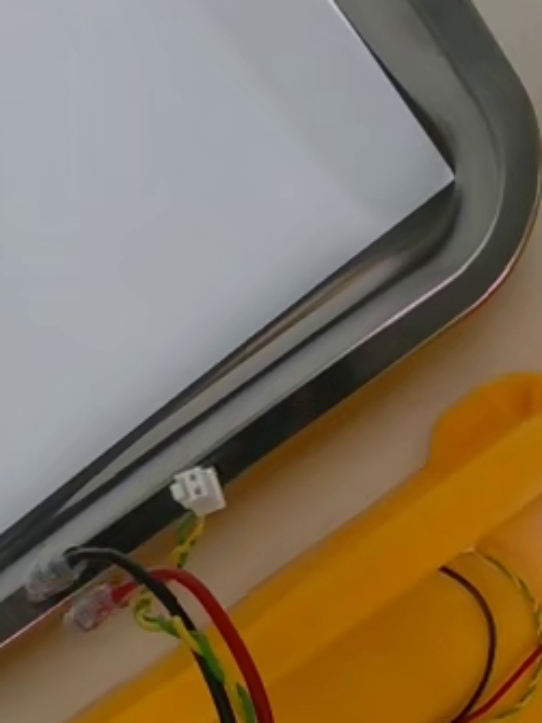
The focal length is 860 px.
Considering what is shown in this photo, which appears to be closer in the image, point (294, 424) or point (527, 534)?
point (294, 424)

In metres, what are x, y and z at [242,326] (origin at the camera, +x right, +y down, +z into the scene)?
(-0.008, -0.009, 0.245)

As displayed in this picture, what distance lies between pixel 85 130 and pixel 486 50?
0.104 metres

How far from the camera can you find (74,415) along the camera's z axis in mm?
250

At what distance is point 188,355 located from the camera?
247 millimetres

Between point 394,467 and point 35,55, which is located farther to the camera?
point 394,467

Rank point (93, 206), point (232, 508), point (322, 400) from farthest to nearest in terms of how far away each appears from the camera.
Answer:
point (232, 508) → point (93, 206) → point (322, 400)

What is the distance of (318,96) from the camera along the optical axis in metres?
0.235

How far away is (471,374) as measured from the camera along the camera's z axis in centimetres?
25.3

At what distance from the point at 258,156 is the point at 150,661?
0.161 metres

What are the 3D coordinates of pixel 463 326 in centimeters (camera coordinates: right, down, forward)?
(5.5, -0.9, 25.0)

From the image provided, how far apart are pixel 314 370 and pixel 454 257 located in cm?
4.5

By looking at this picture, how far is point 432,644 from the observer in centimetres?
26.4

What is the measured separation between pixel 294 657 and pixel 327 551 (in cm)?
6.2

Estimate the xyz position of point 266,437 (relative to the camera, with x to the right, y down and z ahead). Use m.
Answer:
(-0.001, 0.020, 0.221)

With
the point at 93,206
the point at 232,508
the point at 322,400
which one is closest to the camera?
the point at 322,400

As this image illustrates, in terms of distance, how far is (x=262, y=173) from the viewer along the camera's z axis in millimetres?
239

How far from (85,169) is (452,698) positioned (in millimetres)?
197

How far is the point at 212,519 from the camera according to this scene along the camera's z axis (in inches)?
10.33

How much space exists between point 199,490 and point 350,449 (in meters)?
0.064

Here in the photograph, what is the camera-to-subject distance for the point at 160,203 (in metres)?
0.240

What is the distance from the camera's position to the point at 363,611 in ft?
0.633

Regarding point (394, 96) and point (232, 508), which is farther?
point (232, 508)
